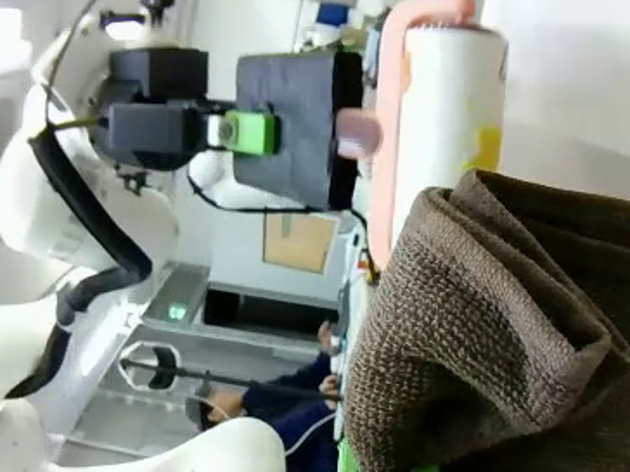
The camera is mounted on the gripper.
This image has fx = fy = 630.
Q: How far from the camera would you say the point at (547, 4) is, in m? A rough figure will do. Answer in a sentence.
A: Relative to the camera, the point at (547, 4) sits at a depth of 0.3 metres.
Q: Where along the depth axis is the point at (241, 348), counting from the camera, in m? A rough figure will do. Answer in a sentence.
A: Looking through the camera, the point at (241, 348) is about 5.2 metres away.
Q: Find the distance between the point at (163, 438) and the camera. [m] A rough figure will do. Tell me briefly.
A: The depth of the point at (163, 438) is 4.0 metres.
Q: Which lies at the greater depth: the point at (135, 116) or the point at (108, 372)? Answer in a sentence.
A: As for the point at (135, 116) and the point at (108, 372), the farther away is the point at (108, 372).
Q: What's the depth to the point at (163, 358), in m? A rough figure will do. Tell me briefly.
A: The depth of the point at (163, 358) is 2.3 metres.
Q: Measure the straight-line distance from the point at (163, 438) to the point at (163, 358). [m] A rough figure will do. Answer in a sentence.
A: A string stretched from the point at (163, 438) to the point at (163, 358) would measure 2.0 metres.
